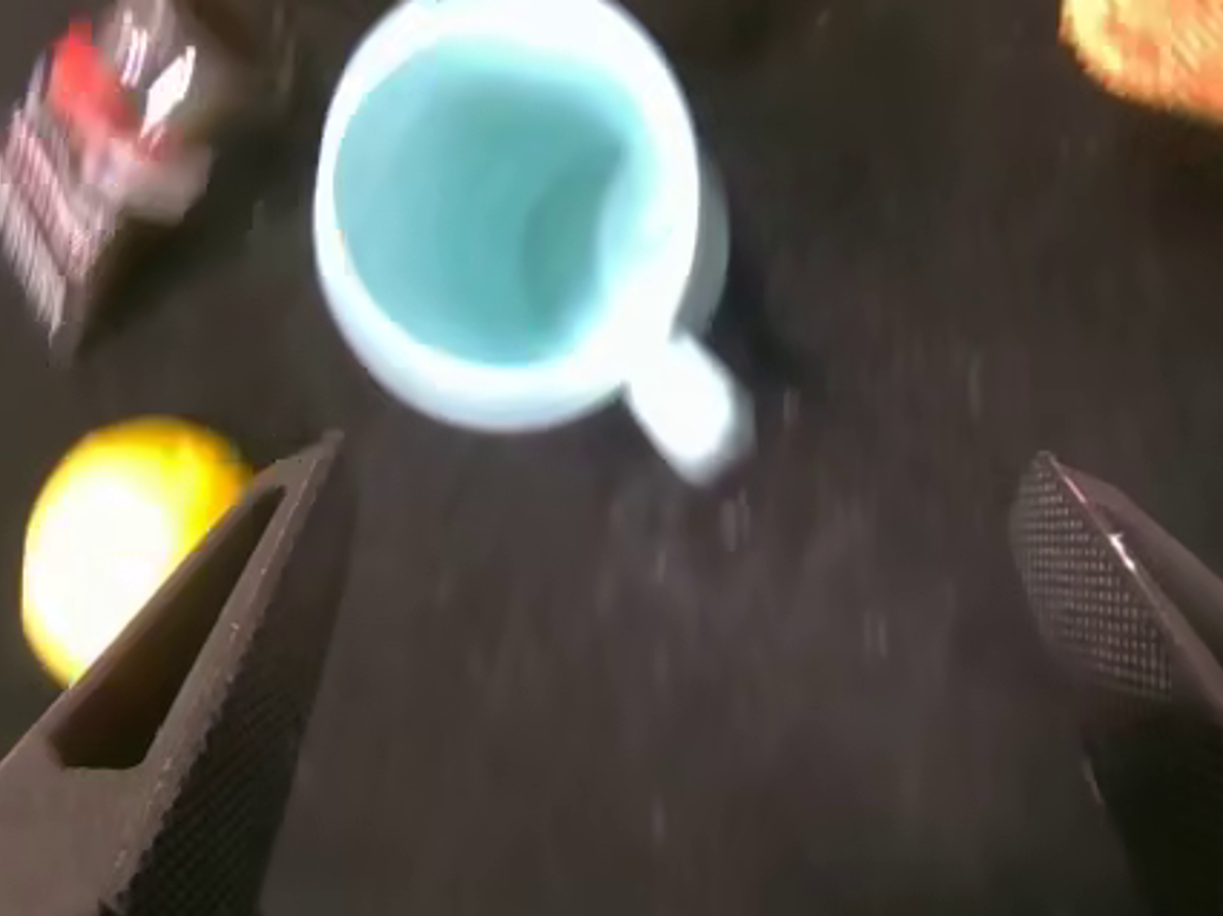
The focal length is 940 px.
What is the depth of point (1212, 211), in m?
0.235
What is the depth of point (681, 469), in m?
0.278
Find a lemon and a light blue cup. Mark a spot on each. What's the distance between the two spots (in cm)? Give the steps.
Lemon: at (150, 478), depth ≈ 27.0 cm
Light blue cup: at (457, 317), depth ≈ 20.9 cm
Gap in the image plane ≈ 10.5 cm
Depth gap = 27.0 - 20.9 = 6.1 cm
Straight-line distance = √(gap in the image plane² + depth gap²) = √(10.5² + 6.1²) = 12.1 cm
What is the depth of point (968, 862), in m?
0.279
